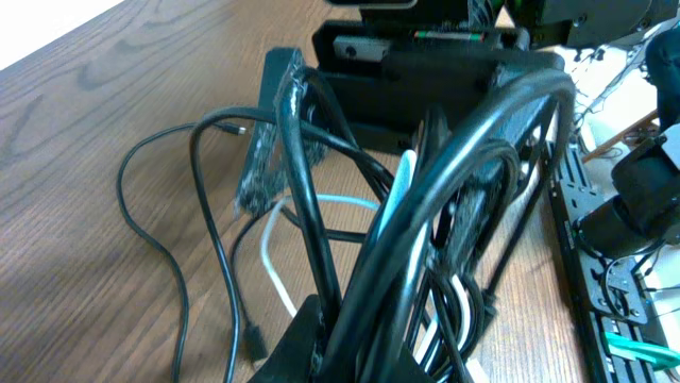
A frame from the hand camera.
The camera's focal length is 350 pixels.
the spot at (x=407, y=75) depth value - 5.8 in
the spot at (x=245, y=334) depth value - 11.7 in
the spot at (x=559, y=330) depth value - 14.8 in
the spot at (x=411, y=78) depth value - 5.8 in
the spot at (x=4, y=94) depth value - 15.5 in
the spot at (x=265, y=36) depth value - 23.6 in
